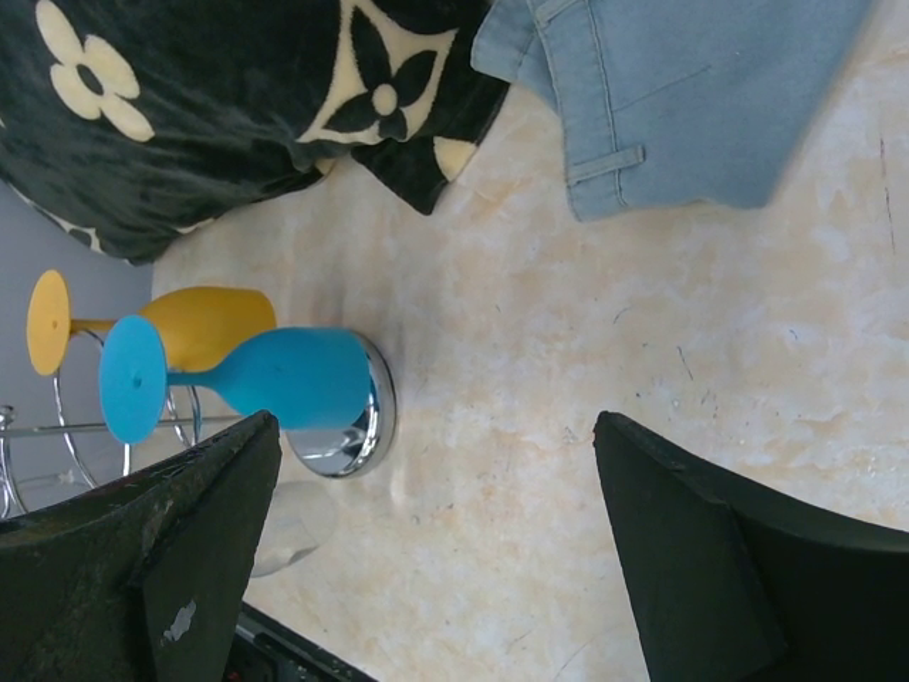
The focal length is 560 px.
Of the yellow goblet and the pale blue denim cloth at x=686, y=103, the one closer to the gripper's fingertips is the pale blue denim cloth.
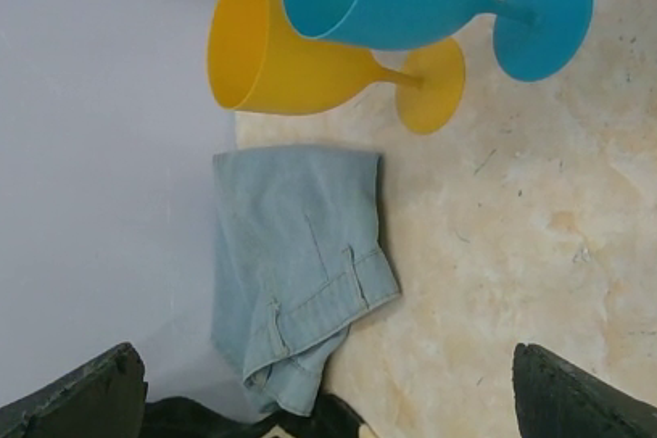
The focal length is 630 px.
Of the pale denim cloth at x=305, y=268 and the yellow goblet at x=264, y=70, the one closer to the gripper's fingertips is the yellow goblet.
